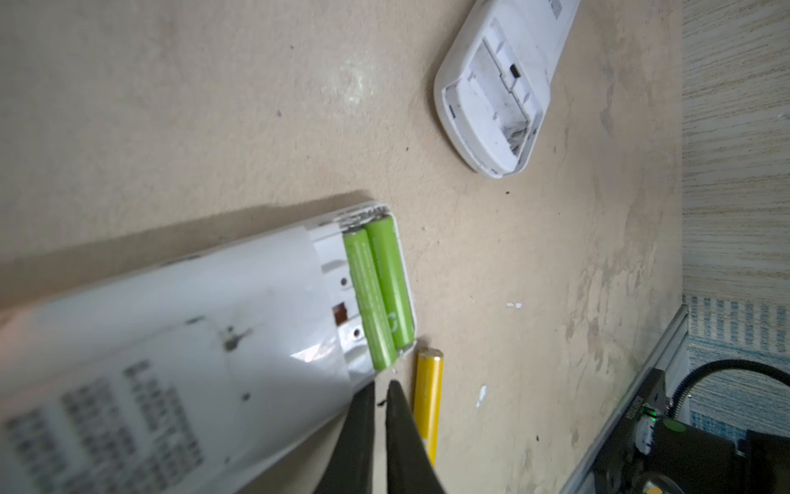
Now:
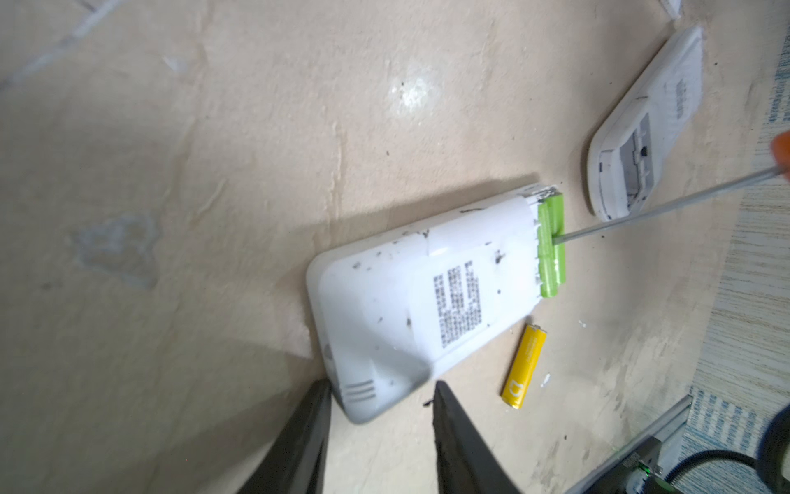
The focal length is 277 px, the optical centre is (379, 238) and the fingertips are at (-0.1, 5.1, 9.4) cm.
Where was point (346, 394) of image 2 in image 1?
out of view
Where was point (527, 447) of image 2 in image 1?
[483, 483]
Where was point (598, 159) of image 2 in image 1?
[445, 101]
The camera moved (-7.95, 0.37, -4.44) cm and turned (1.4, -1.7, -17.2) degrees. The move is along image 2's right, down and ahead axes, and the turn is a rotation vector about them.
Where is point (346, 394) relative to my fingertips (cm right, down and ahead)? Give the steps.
Same point in image 1: out of view, so can't triangulate
Depth ~ 8.8 cm
Right of the camera ~ -1.0 cm
Down from the camera ~ 4.6 cm
From the fingertips = (right, down, depth) - fingertips = (-1.0, 4.6, 8.8) - (-0.1, 5.1, 9.4) = (-0.9, -0.5, -0.6) cm
Between the fingers? yes
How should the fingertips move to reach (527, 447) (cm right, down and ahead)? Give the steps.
Same point in image 1: (483, 483)
Lens distortion: small
Corrected for the turn = (483, 483) rotated by (-1.4, 1.7, 17.2) degrees = (414, 519)
Disparity in x = 414 - 527 = -113 px
Pixels from centre = 414 - 379 = 35 px
Depth = (focal length * move right - pixels from centre * move ahead) / disparity = (277 * (-7.95) - 35 * (-4.44)) / (-113) = (-2202.15 - (-155.4)) / (-113) = -2046.75 / (-113) = 18.1 cm
Right of the camera ~ 9.8 cm
Down from the camera ~ 12.8 cm
From the fingertips = (right, down, depth) - fingertips = (9.8, 12.8, 18.1) - (-0.1, 5.1, 9.4) = (9.9, 7.7, 8.7) cm
Between the fingers? no
